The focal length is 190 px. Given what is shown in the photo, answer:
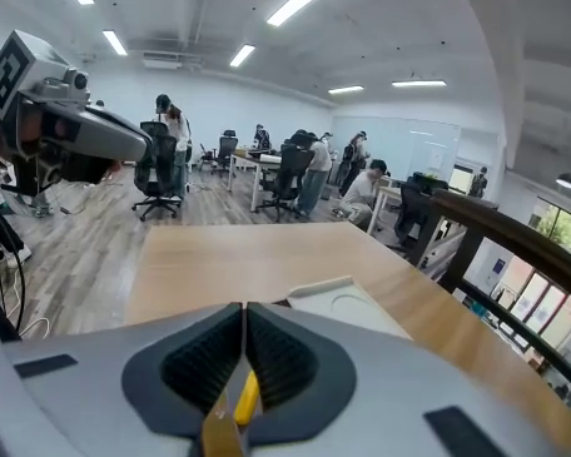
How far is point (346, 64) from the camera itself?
416.3cm

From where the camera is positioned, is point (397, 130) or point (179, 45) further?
point (397, 130)

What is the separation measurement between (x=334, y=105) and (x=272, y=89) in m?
2.355

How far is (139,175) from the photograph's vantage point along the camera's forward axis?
1.644 m

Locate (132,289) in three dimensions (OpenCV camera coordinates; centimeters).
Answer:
(-28.8, 12.8, 28.3)

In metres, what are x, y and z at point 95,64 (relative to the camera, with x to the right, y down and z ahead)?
(-4.551, -4.155, 2.160)

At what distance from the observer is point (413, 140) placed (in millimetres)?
4291

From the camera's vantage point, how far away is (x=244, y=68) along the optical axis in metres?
4.028

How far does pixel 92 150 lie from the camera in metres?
0.099

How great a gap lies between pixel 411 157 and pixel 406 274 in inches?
203.46

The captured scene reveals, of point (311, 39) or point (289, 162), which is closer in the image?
point (289, 162)

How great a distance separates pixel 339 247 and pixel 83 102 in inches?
27.38

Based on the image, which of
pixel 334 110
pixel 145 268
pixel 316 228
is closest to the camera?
pixel 145 268

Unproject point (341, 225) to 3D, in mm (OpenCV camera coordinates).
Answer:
(238, -9, 817)

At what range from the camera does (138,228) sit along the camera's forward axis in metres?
1.670

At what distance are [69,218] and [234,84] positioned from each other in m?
4.983

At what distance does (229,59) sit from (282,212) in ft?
14.511

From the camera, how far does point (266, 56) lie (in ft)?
13.288

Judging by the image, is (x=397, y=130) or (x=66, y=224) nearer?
(x=66, y=224)

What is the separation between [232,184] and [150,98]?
3.254 metres

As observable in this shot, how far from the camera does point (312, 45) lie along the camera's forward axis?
3.436 m

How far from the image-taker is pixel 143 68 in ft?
9.483

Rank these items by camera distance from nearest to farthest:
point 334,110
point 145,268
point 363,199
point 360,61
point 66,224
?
point 145,268
point 66,224
point 363,199
point 360,61
point 334,110
